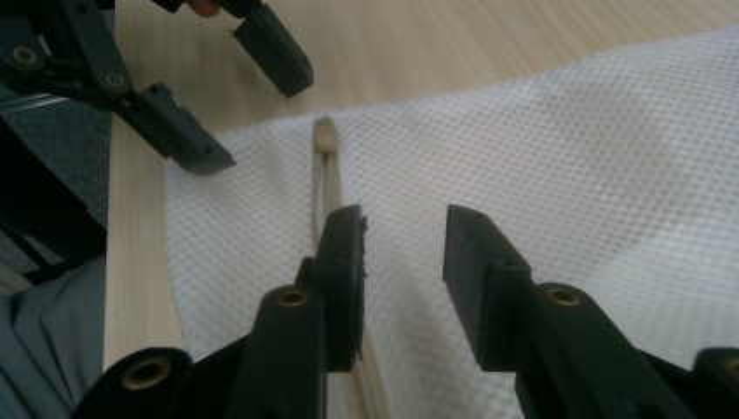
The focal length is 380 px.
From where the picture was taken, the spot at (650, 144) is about 17 centimeters away.
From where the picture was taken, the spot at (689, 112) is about 18 centimeters away.
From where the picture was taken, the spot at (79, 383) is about 20 centimeters away.
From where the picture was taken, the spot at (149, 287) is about 16 centimeters away.
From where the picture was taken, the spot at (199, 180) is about 18 centimeters away.
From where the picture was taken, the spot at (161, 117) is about 14 centimeters away.
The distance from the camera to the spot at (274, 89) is 21 centimeters.
